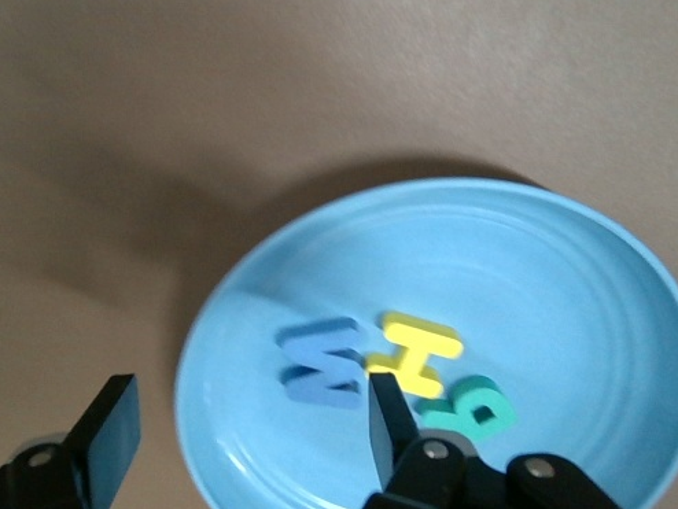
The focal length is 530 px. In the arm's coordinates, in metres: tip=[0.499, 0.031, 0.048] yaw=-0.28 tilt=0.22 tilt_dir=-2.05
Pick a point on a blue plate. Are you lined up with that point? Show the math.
Blue plate: pixel (614, 279)
Spot straight below the gripper: (263, 318)
Offset right in the image ≈ 0.128 m
Offset up in the image ≈ 0.018 m
Image right, in the arm's axes = (cos(yaw), sin(yaw)) = (cos(-0.28), sin(-0.28)) = (0.961, -0.276)
Image up, in the arm's axes = (-sin(yaw), cos(yaw)) = (0.276, 0.961)
Move = offset right × image right + offset up × image up = 0.128 × (0.961, -0.276) + 0.018 × (0.276, 0.961) = (0.128, -0.018) m
Goal = tip + move = (0.499, 0.031) + (0.128, -0.018) = (0.627, 0.013) m
Distance to move = √(0.128² + (-0.018)²) = 0.129 m
Lined up (within 0.02 m)? 0.129 ≥ 0.02, so no
